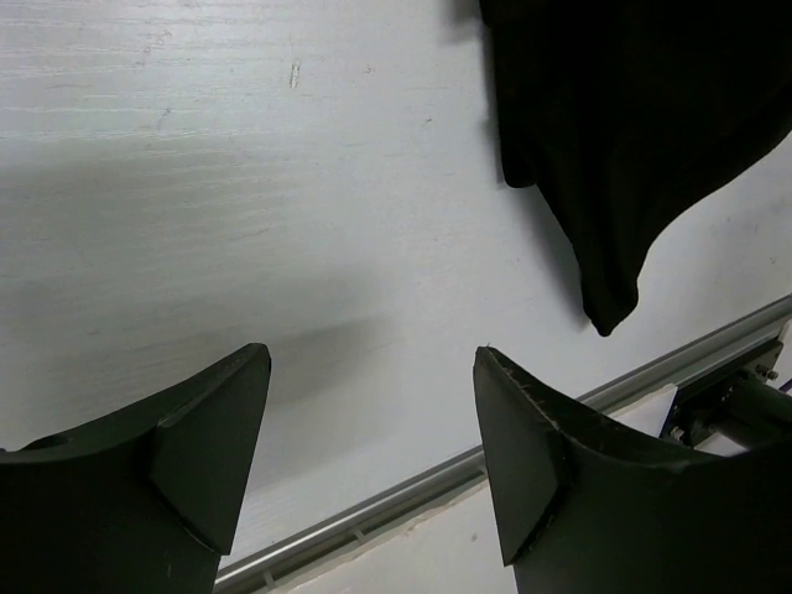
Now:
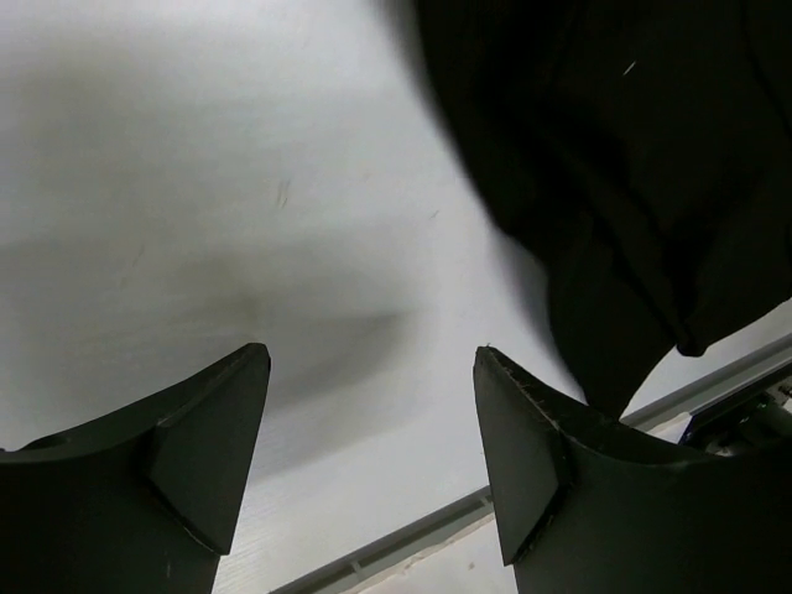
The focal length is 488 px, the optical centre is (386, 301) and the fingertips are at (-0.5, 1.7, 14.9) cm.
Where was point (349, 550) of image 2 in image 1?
[351, 508]
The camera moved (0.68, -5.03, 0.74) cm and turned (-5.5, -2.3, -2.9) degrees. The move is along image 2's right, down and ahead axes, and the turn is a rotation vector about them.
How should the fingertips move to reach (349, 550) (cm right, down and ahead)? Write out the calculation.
Same point in image 1: (351, 508)
Lens distortion: small
With the camera's turn undone = (351, 508) rotated by (5.5, 2.3, 2.9) degrees = (363, 453)
Shift in y = 453 - 550 = -97 px
Pixels from centre = 453 - 301 = 152 px
Depth = (focal length * move down - pixels from centre * move ahead) / shift = (488 * (-5.03) - 152 * 0.74) / (-97) = (-2454.64 - 112.48) / (-97) = -2567.12 / (-97) = 26.5 cm
Right of the camera = (x - centre x) * depth / focal length = (349 - 386) * 26.5 / 488 = -2.0 cm
Down from the camera = (y - centre y) * depth / focal length = (550 - 301) * 26.5 / 488 = 13.5 cm
Offset = (right, down, depth) - fingertips = (-2.0, 13.5, 26.5) - (-0.5, 1.7, 14.9) = (-1.5, 11.8, 11.6) cm
Between the fingers? no
